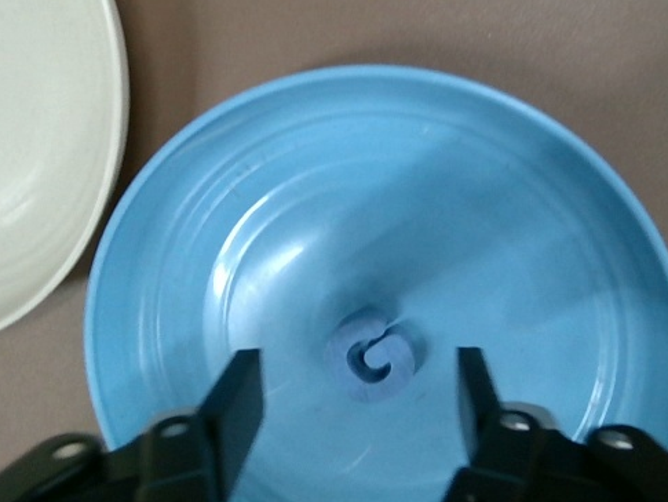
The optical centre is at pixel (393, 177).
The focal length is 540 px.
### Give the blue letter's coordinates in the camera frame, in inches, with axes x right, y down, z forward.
(-0.2, 2.4, 7.2)

